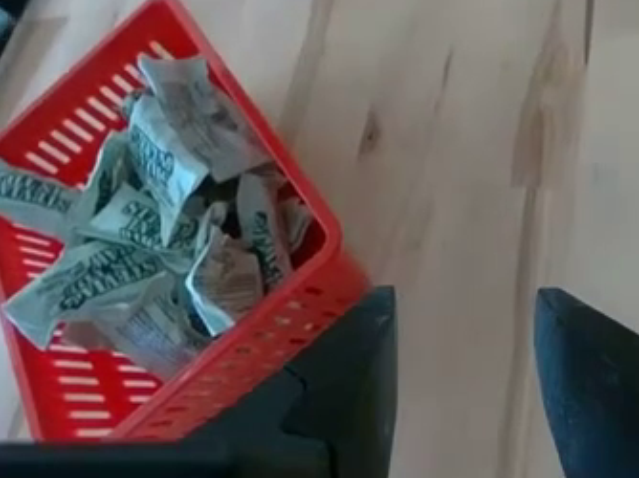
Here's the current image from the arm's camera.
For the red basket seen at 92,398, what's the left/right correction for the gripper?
0.117 meters left, more or less.
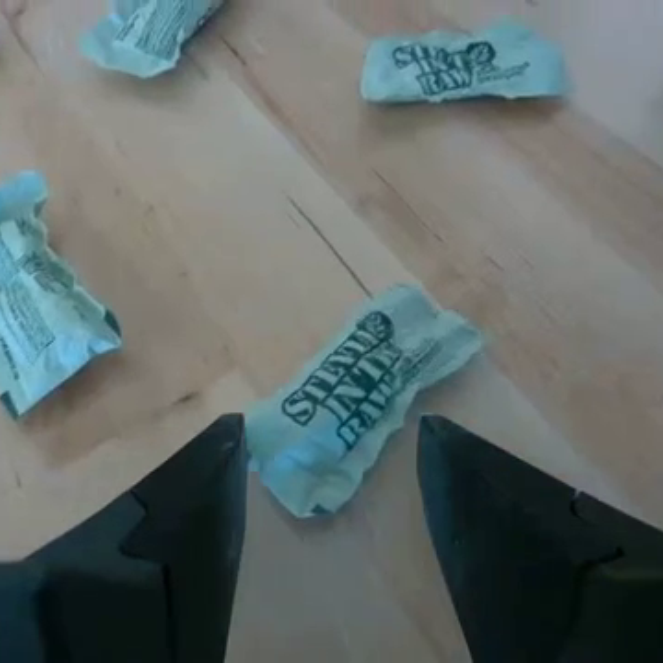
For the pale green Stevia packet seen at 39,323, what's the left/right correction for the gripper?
0.061 meters left, more or less.
